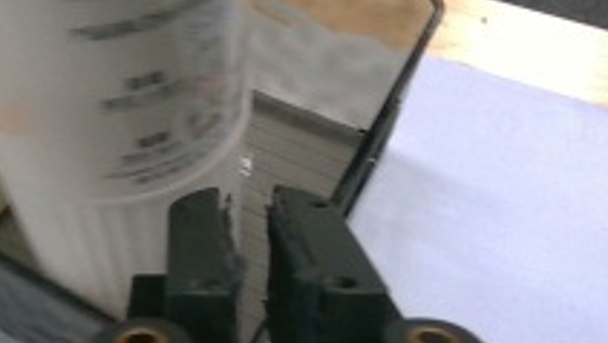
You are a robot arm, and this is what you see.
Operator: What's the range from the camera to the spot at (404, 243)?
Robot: That's 9.8 in.
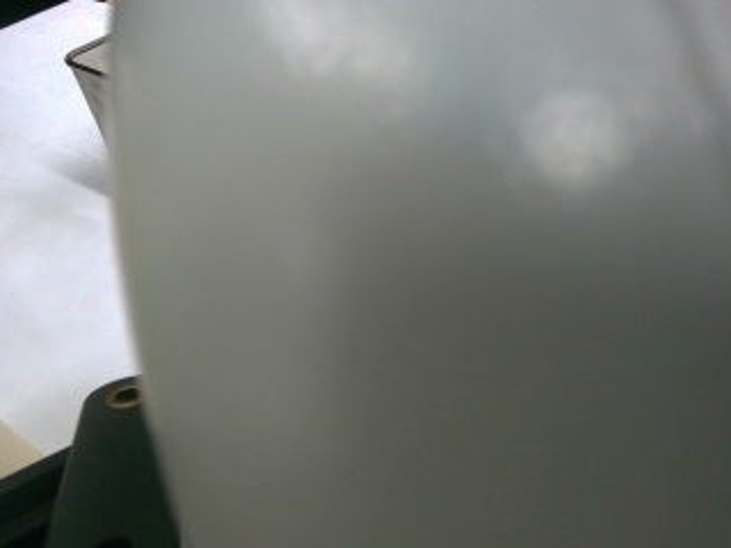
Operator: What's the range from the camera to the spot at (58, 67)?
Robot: That's 16.3 in.
